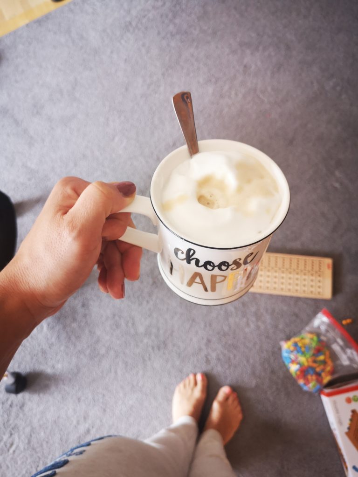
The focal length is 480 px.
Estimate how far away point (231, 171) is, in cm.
30.7
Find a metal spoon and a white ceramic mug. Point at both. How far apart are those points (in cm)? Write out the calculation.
Metal spoon: at (186, 119), depth: about 31.8 cm
White ceramic mug: at (202, 259), depth: about 30.3 cm
Offset in the image plane: about 9.2 cm
Depth offset = 31.8 - 30.3 = 1.5 cm
Total distance = sqrt(offset in the image plane^2 + depth offset^2) = sqrt(9.2^2 + 1.5^2) = 9.3 cm
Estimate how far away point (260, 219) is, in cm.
29.8
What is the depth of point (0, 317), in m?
0.34
